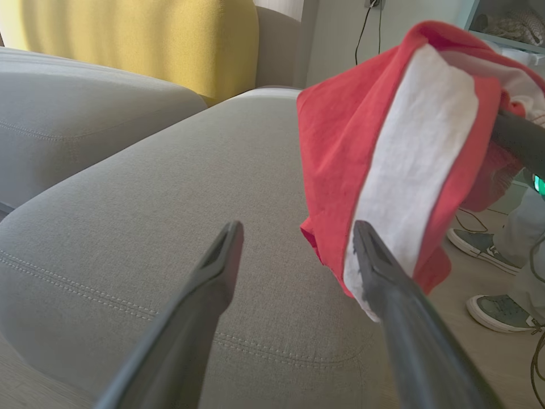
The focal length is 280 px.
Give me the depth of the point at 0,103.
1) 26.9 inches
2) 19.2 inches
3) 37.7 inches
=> 1)
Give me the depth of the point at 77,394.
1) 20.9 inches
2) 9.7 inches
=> 1)
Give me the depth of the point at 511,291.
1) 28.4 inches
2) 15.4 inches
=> 1)
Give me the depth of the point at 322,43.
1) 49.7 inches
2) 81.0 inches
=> 1)
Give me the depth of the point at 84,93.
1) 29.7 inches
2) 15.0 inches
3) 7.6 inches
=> 1)
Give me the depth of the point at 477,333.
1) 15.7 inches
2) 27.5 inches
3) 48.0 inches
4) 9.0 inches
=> 2)
